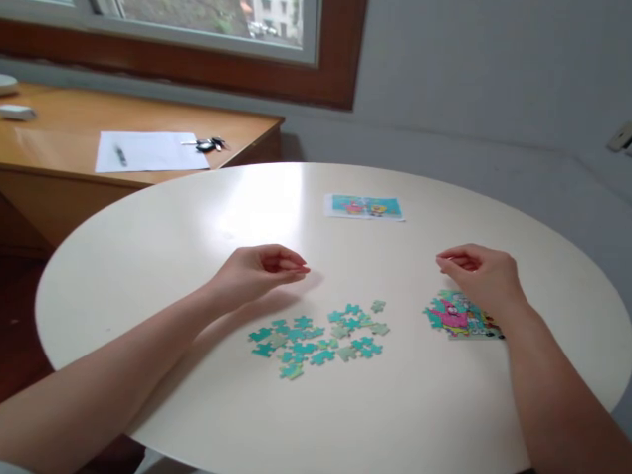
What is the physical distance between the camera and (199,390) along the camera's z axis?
261 mm

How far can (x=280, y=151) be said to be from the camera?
52.65 inches

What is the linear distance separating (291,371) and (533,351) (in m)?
0.225

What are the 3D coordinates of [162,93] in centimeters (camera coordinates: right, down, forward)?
(-52.3, -64.5, 137.4)

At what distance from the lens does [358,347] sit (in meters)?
0.306

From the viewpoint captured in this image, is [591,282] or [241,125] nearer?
[591,282]

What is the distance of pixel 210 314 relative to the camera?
29.9cm

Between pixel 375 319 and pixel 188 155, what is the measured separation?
72.3cm

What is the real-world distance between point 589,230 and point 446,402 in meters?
1.047

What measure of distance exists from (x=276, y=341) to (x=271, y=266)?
0.112m

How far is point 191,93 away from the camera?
54.37 inches

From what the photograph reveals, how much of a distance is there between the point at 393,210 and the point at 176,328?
45.7 centimetres

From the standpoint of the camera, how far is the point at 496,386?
26.0 centimetres

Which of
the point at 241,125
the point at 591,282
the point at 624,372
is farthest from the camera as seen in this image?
the point at 241,125

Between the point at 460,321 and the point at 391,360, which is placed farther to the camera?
the point at 460,321

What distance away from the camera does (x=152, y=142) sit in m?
0.907

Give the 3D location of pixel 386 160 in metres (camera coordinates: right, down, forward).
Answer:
(0.277, -0.382, 1.307)

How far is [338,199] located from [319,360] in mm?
429

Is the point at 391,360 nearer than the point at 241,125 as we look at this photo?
Yes

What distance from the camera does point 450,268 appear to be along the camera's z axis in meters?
0.330

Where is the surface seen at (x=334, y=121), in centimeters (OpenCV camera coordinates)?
(8.1, -54.7, 131.6)

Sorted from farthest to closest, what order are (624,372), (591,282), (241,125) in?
(241,125)
(591,282)
(624,372)

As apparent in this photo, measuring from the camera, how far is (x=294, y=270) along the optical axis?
0.372 m
